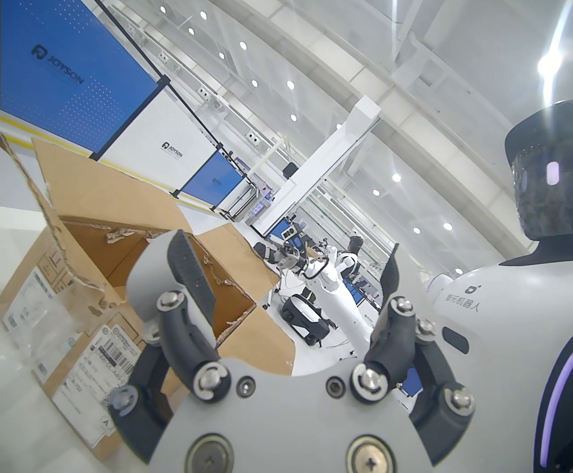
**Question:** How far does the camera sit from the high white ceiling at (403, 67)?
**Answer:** That's 4.011 m.

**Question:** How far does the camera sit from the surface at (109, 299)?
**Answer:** That's 0.209 m.

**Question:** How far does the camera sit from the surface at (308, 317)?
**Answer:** That's 2.859 m.

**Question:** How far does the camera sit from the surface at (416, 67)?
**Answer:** That's 3.867 m.

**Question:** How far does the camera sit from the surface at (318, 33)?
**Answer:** That's 4.512 m.

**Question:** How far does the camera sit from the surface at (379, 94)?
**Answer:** That's 4.424 m.

